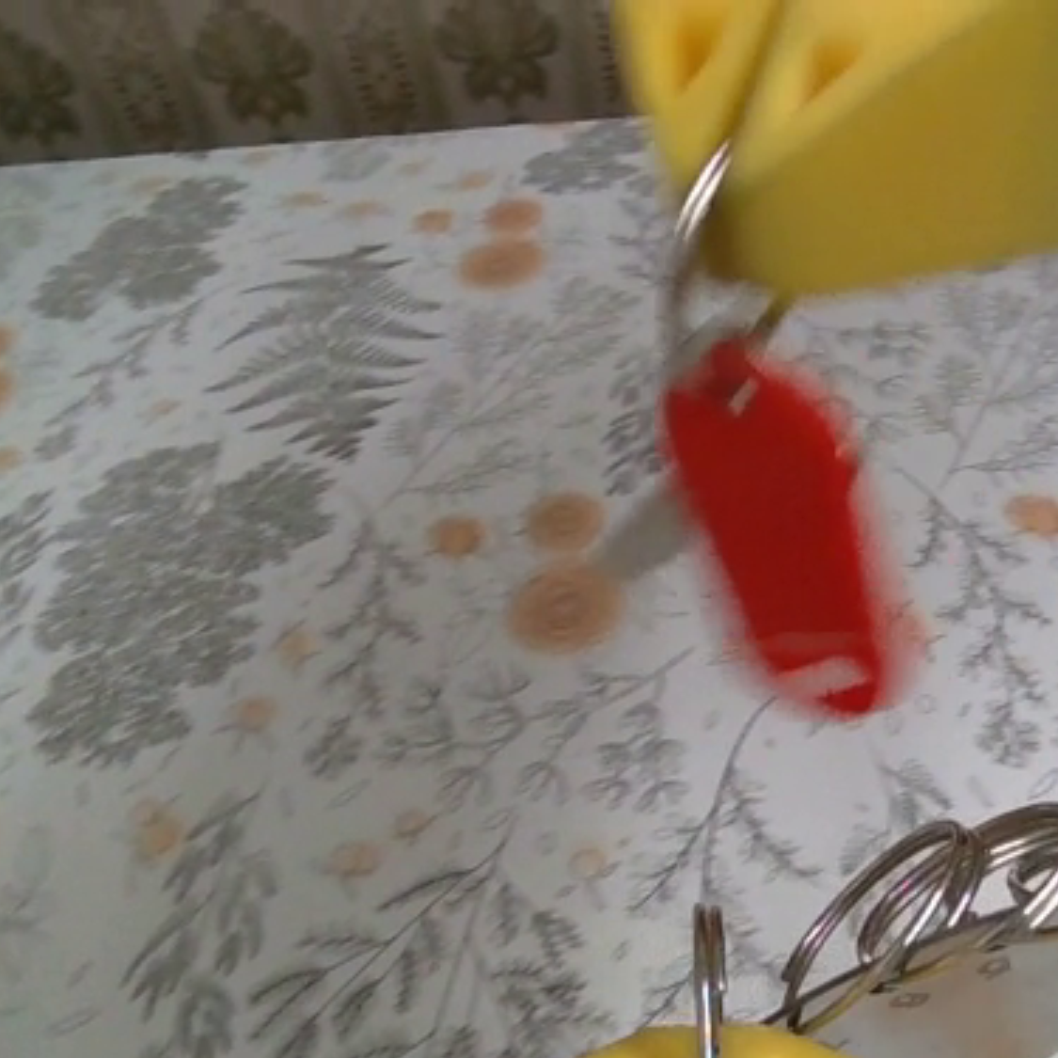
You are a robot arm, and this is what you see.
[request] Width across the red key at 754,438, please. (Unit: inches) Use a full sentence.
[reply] The red key at 754,438 is approximately 0.7 inches in width.
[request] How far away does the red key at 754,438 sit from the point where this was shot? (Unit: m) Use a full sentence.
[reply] Relative to the camera, the red key at 754,438 sits at a depth of 0.110 meters.
